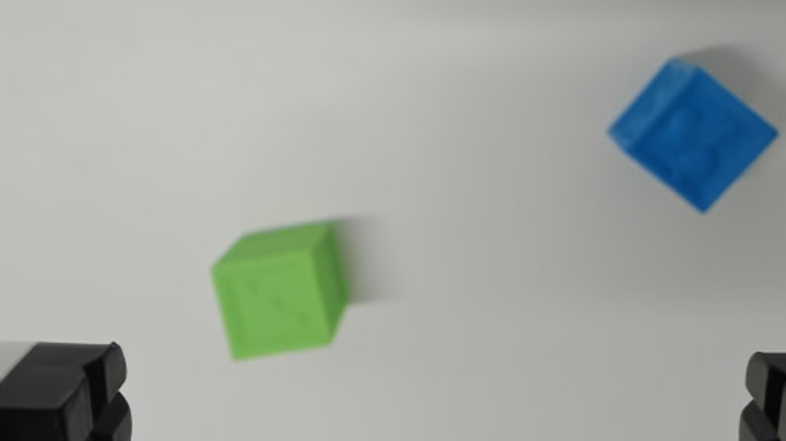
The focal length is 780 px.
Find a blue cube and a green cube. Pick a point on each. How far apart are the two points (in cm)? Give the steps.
Blue cube: at (688, 129), depth ≈ 39.0 cm
Green cube: at (280, 285), depth ≈ 41.3 cm
Gap across the image ≈ 22.4 cm
Depth gap = 41.3 - 39.0 = 2.3 cm
Total distance = √(gap across the image² + depth gap²) = √(22.4² + 2.3²) = 22.5 cm
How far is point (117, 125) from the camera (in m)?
0.451
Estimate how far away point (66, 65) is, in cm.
44.5
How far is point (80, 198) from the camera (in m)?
0.461
